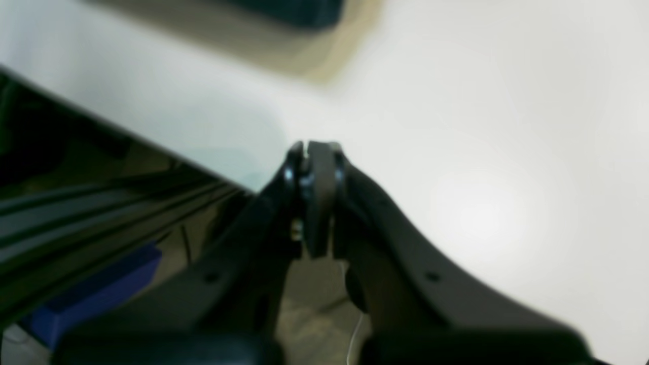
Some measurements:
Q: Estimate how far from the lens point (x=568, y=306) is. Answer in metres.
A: The depth is 0.156 metres.
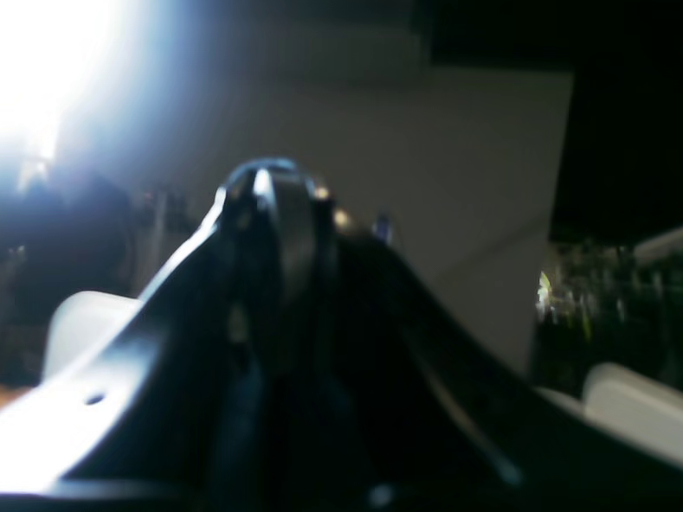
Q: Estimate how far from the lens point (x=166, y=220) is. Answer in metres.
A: The depth is 1.618 metres.
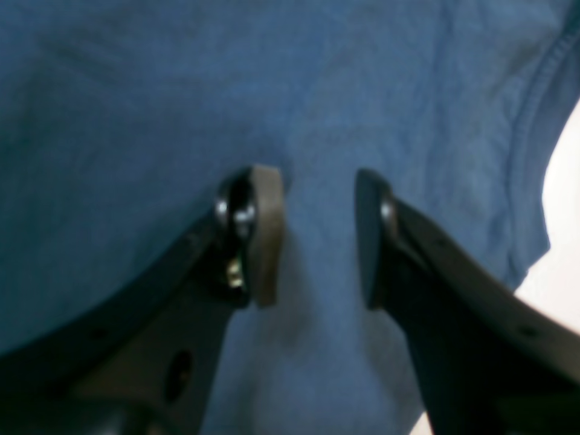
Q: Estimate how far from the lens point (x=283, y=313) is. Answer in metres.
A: The depth is 0.138 metres.
